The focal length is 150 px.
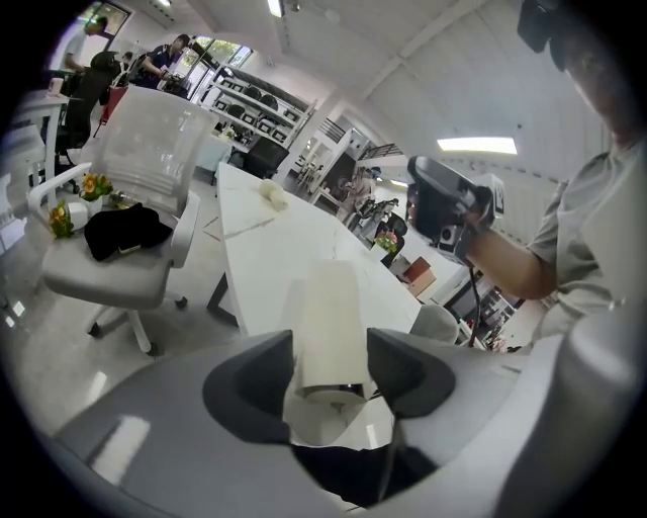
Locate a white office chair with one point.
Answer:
(141, 171)

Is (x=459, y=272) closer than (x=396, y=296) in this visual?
No

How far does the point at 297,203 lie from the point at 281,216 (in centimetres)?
24.9

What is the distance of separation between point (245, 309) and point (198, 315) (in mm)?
863

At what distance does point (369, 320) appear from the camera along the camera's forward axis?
263 millimetres

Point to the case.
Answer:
(331,329)

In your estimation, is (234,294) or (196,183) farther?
(196,183)

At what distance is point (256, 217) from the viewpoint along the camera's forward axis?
29.0 cm

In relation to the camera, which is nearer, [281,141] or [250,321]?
[250,321]

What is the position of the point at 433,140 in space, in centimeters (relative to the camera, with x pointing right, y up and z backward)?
(207.8, 229.7, -216.1)

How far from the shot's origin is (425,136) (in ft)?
7.307

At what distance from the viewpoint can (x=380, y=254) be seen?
0.644m

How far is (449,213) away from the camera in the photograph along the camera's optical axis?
188 millimetres

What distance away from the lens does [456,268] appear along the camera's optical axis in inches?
126.83

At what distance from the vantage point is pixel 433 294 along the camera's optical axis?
11.958 ft

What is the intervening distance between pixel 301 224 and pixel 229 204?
215 mm

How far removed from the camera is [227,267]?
159 millimetres

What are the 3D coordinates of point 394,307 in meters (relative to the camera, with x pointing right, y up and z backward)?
(0.190, -0.141, -0.394)

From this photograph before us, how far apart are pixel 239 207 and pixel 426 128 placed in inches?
139.07
